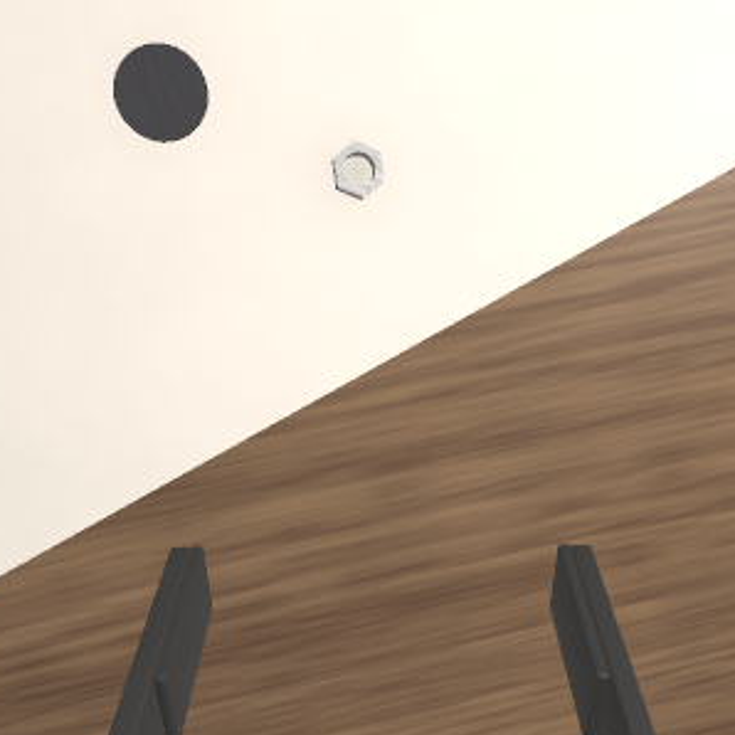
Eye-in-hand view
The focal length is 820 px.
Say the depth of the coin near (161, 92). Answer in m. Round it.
Maybe 0.22 meters.
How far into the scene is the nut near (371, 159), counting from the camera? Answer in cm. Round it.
The depth is 23 centimeters.
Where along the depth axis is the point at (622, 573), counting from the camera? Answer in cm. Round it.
Close to 25 centimeters.
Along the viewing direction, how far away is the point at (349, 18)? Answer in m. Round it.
Roughly 0.23 meters.
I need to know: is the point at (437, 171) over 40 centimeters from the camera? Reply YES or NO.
NO.
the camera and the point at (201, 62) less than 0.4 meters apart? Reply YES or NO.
YES.
